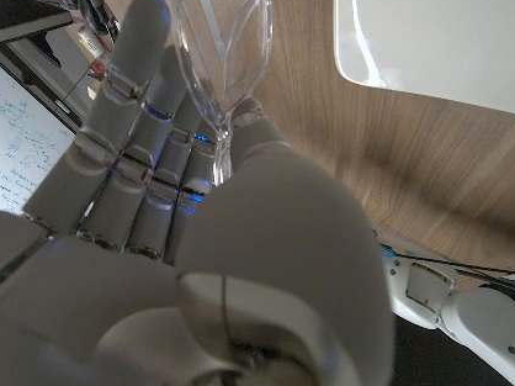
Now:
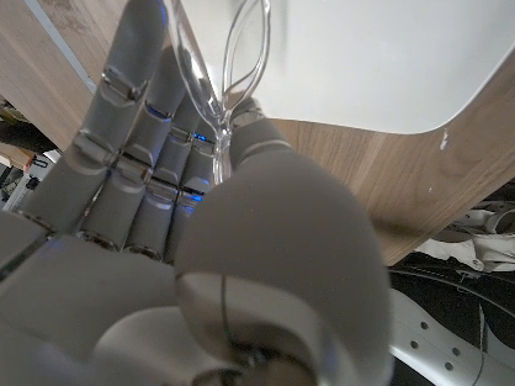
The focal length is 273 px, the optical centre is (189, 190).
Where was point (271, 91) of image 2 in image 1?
[410, 63]
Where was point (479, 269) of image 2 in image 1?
out of view
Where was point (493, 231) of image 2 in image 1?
out of view
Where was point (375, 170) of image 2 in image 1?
[507, 162]
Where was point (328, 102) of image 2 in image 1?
[473, 80]
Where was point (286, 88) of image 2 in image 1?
[428, 61]
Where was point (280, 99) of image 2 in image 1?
[418, 71]
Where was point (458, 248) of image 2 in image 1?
out of view
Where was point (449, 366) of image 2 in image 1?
out of view
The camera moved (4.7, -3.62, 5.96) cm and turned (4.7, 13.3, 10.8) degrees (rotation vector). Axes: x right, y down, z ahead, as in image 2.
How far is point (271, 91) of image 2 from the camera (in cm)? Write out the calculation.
Match in image 1: (410, 63)
Lens distortion: small, but non-square pixels can throw off triangulation
Depth: about 24.6 cm
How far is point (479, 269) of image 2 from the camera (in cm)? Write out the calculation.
Match in image 1: out of view, so can't triangulate
Depth: about 85.3 cm
